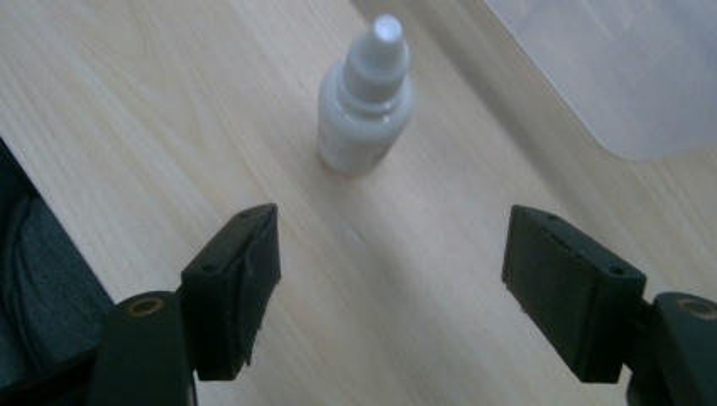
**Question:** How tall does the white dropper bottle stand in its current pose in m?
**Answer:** It's 0.072 m tall.

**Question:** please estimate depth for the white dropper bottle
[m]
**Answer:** It's 0.110 m away.

